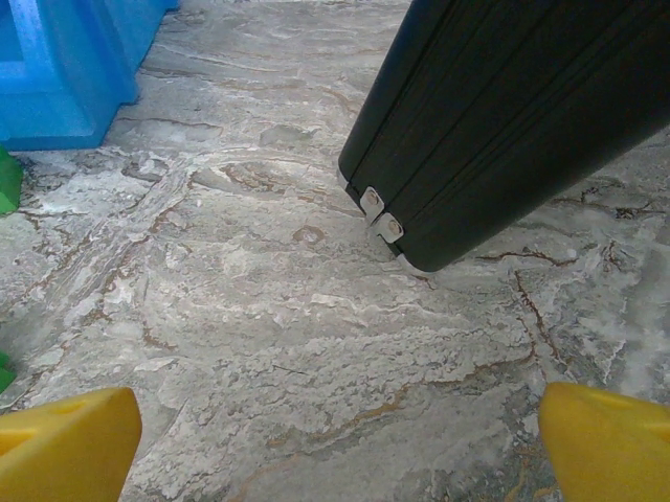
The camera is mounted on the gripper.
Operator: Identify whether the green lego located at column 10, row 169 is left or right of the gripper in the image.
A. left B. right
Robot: A
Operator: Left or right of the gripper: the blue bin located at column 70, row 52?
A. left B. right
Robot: A
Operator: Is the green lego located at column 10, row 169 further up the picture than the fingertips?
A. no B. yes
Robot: B
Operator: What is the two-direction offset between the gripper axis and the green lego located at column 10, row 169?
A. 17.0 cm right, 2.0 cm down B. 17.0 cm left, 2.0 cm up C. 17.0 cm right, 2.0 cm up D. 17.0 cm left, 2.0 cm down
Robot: B
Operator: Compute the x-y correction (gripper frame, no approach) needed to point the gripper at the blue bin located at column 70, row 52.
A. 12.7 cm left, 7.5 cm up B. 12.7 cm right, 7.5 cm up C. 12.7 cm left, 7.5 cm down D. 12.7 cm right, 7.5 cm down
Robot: A
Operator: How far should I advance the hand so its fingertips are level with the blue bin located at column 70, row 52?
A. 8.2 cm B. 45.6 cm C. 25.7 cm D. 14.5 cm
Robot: D
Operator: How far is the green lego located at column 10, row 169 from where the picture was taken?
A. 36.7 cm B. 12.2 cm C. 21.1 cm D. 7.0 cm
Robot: C
